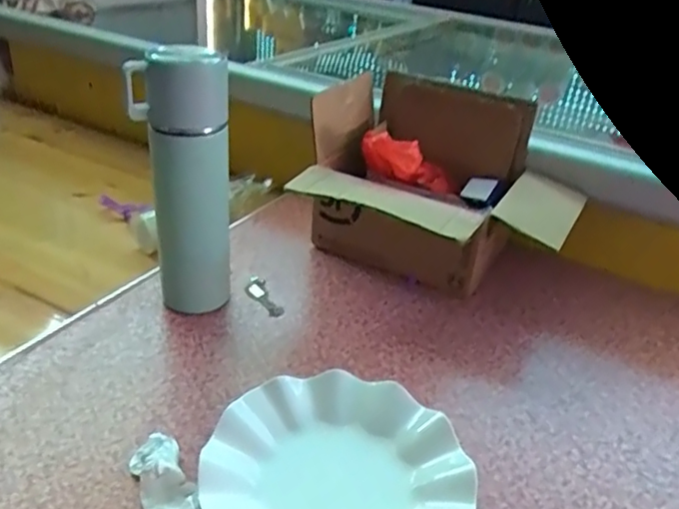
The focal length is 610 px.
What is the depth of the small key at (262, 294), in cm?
62.5
